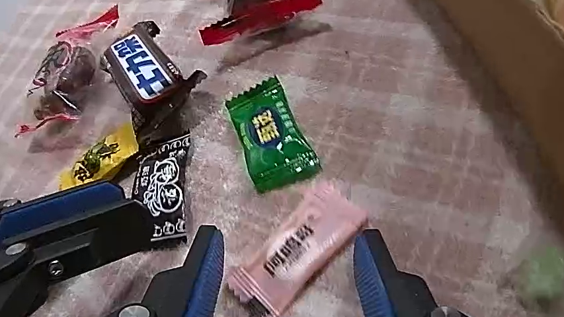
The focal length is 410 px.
[request] What is the distance between the green candy @ x=280, y=158 and the pink packet @ x=323, y=220, measured point to point in inches? Roughly is fine.
[reply] 1 inch
[request] how wide is the green candy @ x=280, y=158, more than 0.35 inches?
[reply] yes
[request] longest dimension the pink packet @ x=323, y=220
In inches, please. Roughly is fine.
[reply] 2 inches
[request] How far away from the viewer does the green candy @ x=280, y=158 sit in inches? Roughly is fine.
[reply] 6 inches
